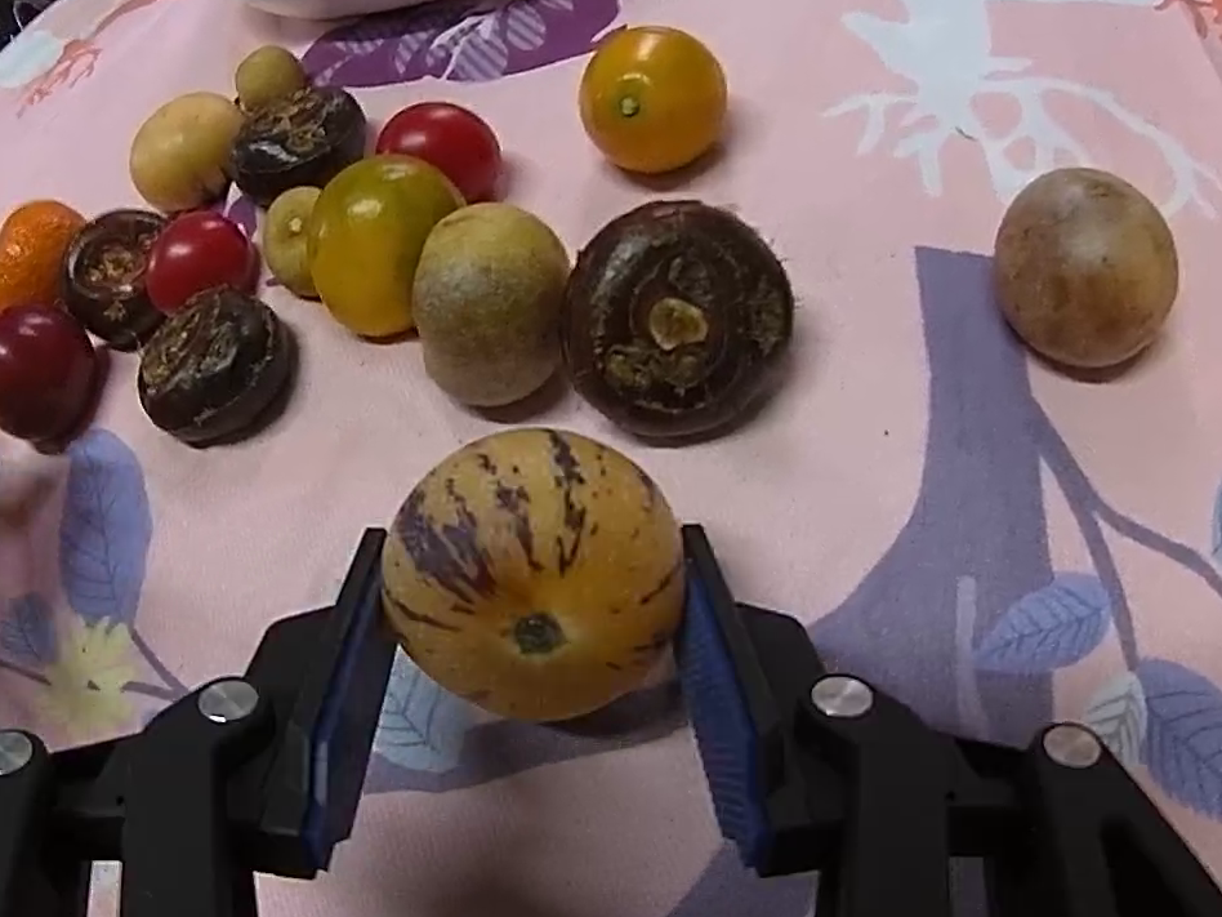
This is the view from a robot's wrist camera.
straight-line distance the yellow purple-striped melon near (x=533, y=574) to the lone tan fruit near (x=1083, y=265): 11.1 cm.
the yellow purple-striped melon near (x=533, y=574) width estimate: 3.9 cm.
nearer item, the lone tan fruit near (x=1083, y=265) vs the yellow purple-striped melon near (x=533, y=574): The yellow purple-striped melon.
